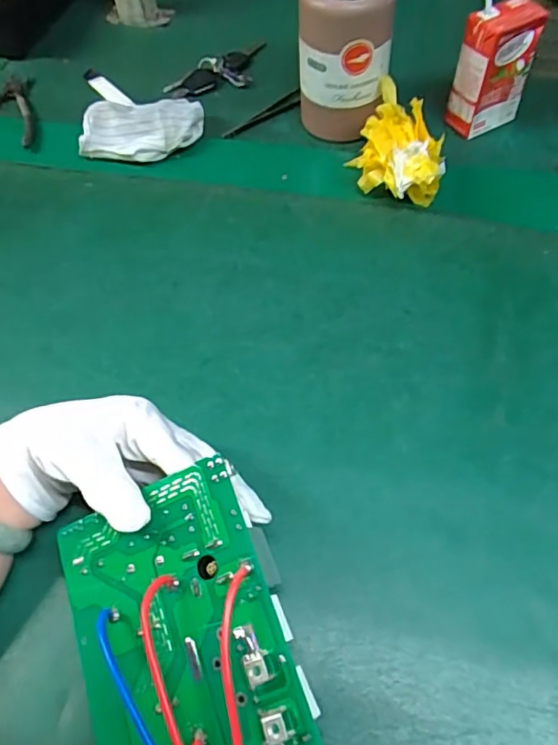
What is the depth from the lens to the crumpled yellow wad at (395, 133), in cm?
52.0
